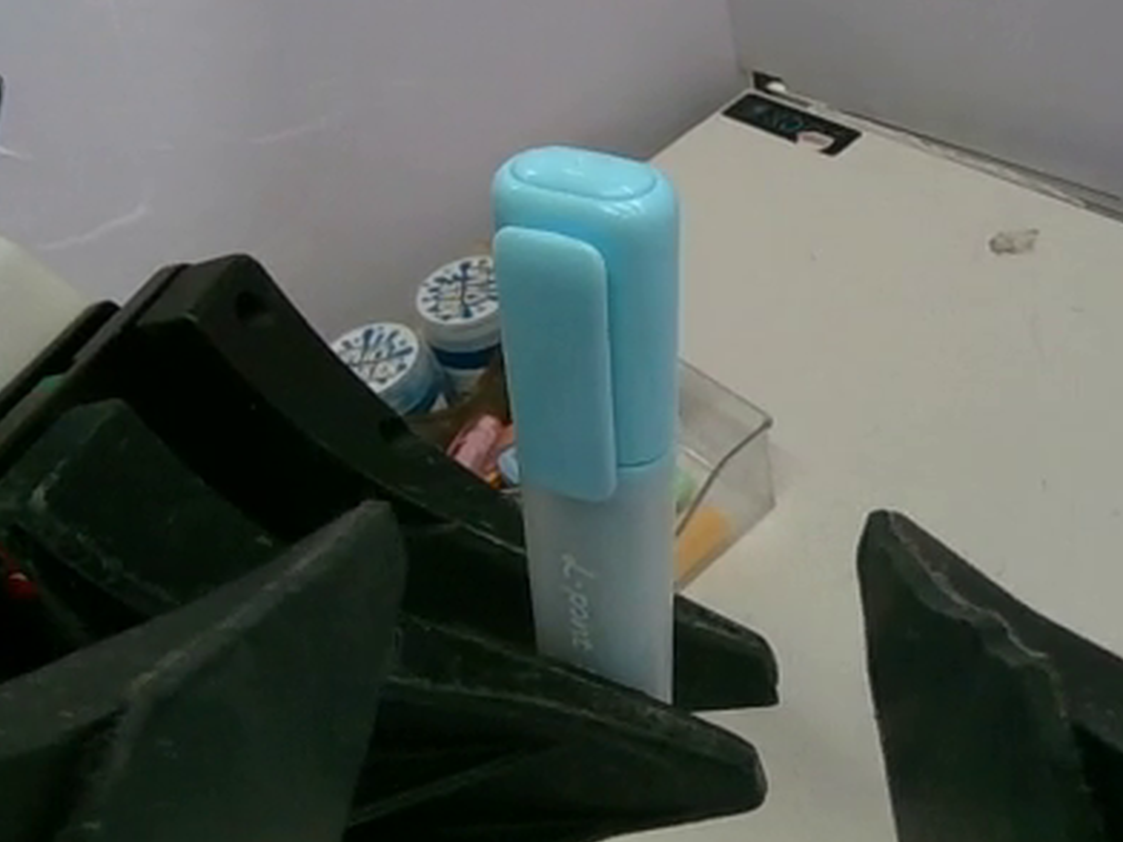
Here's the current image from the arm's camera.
Prompt: How wide does the hand have to open to take the light blue cap seen at x=588, y=224, in inches?
Response: 0.8

Prompt: What's the overall length of the light blue cap seen at x=588, y=224, in inches?
Response: 1.8

